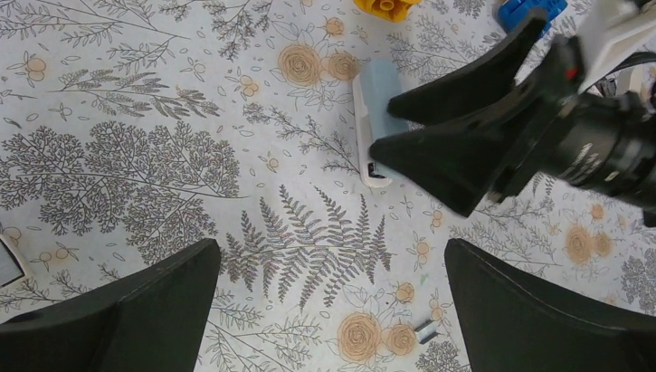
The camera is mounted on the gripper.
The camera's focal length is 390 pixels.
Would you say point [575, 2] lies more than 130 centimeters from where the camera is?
No.
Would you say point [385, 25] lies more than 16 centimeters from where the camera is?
Yes.
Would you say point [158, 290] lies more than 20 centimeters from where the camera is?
No.
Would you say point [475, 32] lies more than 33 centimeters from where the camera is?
Yes.
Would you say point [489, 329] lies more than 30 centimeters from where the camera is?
No.
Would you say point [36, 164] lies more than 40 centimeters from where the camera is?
No.
